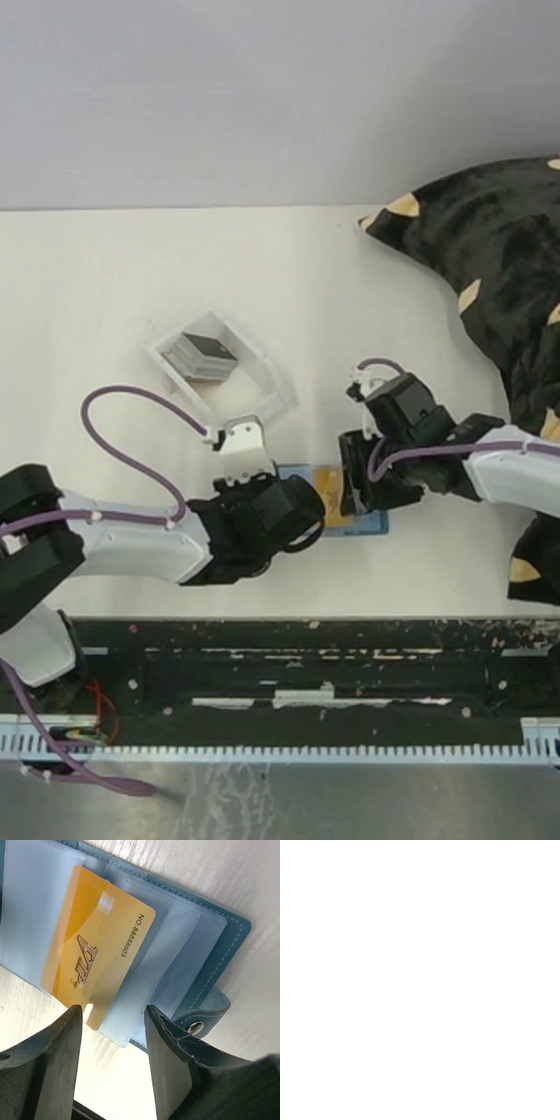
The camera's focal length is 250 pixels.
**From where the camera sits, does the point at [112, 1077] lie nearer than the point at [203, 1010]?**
No

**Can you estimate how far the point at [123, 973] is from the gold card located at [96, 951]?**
2.0 cm

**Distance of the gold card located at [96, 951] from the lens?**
14.6 cm

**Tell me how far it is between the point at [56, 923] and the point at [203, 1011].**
10.3 cm

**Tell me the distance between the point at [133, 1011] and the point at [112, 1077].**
7.4 cm

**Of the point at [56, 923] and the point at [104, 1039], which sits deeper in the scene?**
The point at [104, 1039]

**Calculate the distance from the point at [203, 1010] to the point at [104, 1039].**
7.9 cm

